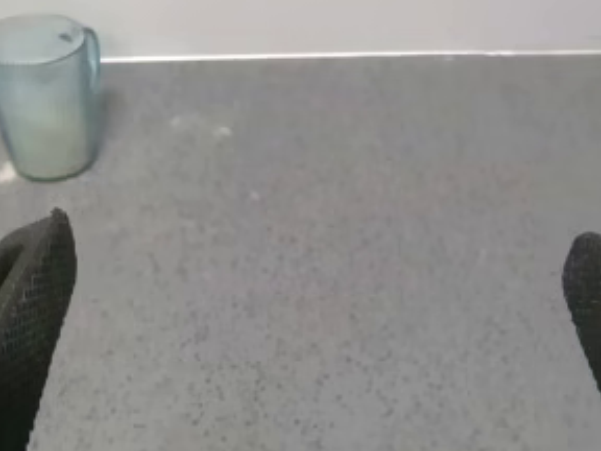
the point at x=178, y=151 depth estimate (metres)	0.590
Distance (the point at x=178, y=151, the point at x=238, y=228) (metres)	0.112
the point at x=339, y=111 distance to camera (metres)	0.655
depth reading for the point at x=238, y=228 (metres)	0.521
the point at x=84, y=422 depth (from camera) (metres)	0.384
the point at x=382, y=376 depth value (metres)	0.426
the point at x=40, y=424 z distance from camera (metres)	0.380
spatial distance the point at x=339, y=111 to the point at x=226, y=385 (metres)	0.328
